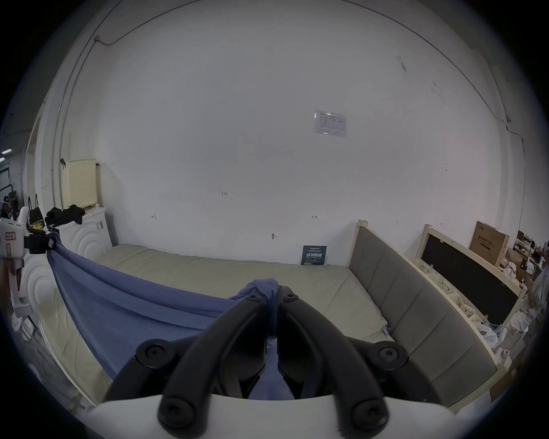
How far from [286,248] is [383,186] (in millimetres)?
866

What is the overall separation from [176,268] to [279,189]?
0.859 m

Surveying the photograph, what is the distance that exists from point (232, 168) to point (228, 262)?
0.639m

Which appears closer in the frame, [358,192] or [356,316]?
[356,316]

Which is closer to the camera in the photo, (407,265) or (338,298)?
(407,265)

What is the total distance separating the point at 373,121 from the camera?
876 mm

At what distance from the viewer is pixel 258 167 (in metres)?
0.994

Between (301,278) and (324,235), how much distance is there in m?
0.362

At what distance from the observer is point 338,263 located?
3.925 feet

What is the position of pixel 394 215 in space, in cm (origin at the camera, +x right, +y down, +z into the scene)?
(96.6, -3.8, 107.7)

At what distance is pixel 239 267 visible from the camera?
3.380 feet

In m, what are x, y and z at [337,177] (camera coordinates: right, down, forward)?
(0.420, -0.282, 1.006)

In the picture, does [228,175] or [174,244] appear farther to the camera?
[174,244]

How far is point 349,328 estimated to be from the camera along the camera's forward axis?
0.553m

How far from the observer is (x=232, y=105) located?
86.8 centimetres

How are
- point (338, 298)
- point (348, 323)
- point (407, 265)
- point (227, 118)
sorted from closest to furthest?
point (407, 265), point (348, 323), point (338, 298), point (227, 118)

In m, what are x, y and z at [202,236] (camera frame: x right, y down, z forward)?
(-0.543, 0.128, 1.132)

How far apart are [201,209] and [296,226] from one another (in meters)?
0.675

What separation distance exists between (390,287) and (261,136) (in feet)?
3.616

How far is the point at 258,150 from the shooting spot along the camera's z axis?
96.2 cm

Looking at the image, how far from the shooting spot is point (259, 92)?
0.840 metres

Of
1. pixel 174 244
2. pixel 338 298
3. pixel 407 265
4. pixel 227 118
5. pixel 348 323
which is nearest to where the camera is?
pixel 407 265

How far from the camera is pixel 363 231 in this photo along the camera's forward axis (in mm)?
958
